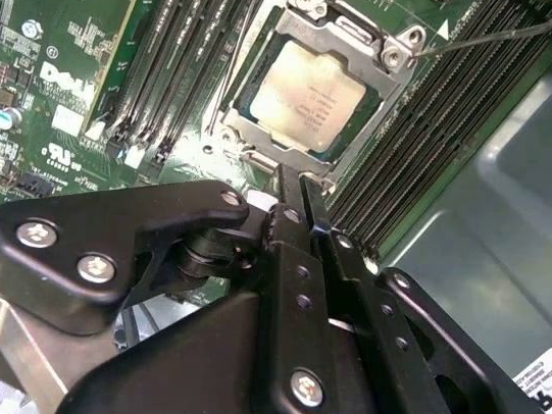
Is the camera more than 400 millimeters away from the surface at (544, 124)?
nope
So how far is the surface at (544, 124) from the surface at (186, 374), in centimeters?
19.6 centimeters
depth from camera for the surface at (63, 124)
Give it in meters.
0.197 meters
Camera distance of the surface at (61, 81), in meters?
0.188 meters
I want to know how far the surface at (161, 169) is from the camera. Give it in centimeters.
19.0 centimeters
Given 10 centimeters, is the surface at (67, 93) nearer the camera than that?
nope
